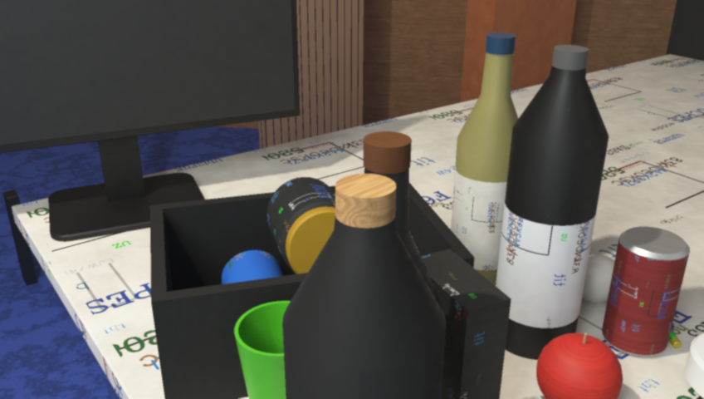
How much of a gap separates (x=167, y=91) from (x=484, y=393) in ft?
2.18

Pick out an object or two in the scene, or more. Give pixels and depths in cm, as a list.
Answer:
- bottle (486, 159): 73.6 cm
- monitor (138, 90): 97.1 cm
- can (644, 290): 67.7 cm

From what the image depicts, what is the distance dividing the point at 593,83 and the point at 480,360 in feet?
4.36

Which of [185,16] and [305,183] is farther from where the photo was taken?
[185,16]

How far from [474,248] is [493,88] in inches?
7.21

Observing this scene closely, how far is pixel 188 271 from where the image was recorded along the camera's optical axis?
79.3cm

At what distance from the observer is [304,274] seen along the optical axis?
0.63 meters

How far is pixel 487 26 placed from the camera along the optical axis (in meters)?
2.85

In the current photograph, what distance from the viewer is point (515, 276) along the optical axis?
682 mm

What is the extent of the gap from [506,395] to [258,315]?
0.828 feet

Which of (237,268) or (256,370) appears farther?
(237,268)

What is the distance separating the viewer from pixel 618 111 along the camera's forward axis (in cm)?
147.0

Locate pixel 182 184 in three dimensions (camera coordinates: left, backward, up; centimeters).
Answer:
(26.9, -108.7, 2.3)

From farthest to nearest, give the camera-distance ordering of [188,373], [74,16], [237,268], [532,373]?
[74,16] > [237,268] > [532,373] > [188,373]

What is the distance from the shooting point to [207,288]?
607mm

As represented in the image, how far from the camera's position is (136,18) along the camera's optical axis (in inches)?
36.73

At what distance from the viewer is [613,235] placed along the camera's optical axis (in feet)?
3.14

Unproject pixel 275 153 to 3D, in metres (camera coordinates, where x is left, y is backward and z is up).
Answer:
(0.139, -1.241, 0.083)
